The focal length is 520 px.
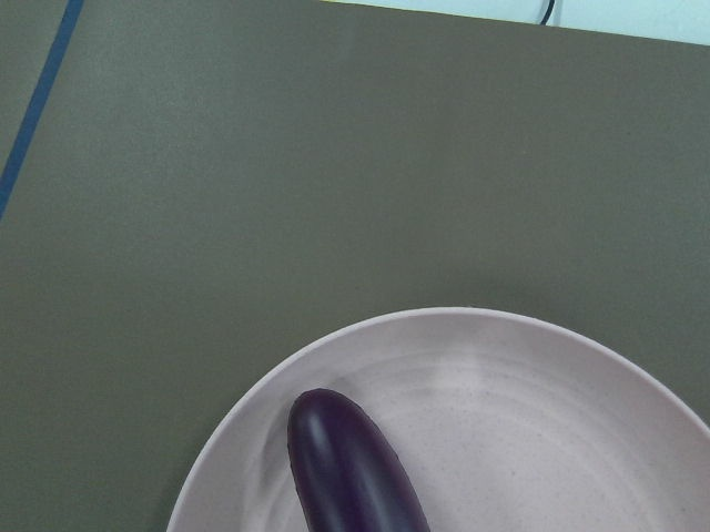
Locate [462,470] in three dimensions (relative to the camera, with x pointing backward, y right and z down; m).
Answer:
(-0.217, 0.045, 0.085)

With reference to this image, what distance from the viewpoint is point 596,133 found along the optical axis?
24.5 centimetres

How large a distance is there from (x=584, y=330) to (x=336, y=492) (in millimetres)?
127

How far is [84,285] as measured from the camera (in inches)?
10.44

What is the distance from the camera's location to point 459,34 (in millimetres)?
267

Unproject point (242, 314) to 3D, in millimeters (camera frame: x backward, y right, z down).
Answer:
(-250, -55, 22)

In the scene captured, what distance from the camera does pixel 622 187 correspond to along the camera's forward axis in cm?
23.8

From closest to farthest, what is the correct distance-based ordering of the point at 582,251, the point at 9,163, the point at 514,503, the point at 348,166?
the point at 514,503 < the point at 582,251 < the point at 348,166 < the point at 9,163

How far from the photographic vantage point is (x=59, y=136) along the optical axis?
0.287 m

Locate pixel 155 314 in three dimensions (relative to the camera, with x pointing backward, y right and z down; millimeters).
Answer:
(-256, -99, 22)

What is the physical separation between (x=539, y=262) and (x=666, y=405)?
0.252ft

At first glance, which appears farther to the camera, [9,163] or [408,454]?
[9,163]

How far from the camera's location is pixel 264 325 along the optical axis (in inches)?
9.74

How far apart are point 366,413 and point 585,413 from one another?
0.293 feet

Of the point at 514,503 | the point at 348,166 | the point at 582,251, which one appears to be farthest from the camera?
the point at 348,166

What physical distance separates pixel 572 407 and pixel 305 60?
0.703 feet

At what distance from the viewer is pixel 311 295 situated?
248 millimetres

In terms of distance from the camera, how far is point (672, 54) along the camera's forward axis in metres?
0.249

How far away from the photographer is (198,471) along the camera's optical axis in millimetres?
203

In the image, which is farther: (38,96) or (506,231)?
(38,96)

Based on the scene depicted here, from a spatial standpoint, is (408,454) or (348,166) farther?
(348,166)

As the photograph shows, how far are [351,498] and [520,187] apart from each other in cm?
15.7

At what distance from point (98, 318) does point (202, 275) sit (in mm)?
58
